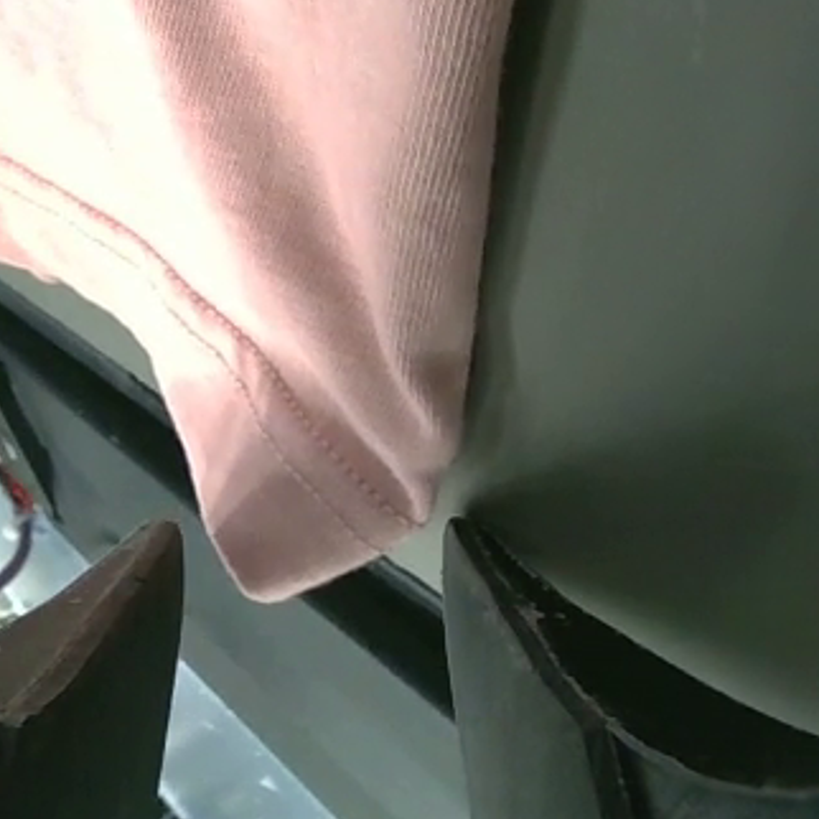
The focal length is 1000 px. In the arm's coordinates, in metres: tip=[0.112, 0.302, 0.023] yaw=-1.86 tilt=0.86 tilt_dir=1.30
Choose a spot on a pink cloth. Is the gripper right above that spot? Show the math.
Pink cloth: pixel (176, 29)
Where the gripper would land: (313, 535)
Gap right in the image: about -0.028 m
Gap up in the image: about 0.069 m
Image right, in the arm's axes = (cos(yaw), sin(yaw)) = (cos(-1.86), sin(-1.86)) = (-0.285, -0.958)
Image up, in the arm's axes = (-sin(yaw), cos(yaw)) = (0.958, -0.285)
Move = gap right * image right + gap up * image up = -0.028 * (-0.285, -0.958) + 0.069 * (0.958, -0.285) = (0.074, 0.007) m
Goal = tip + move = (0.112, 0.302) + (0.074, 0.007) = (0.186, 0.309) m
Length of the move = sqrt(0.074^2 + 0.007^2) = 0.074 m
Lined up (within 0.02 m)? 0.074 >= 0.02, so no
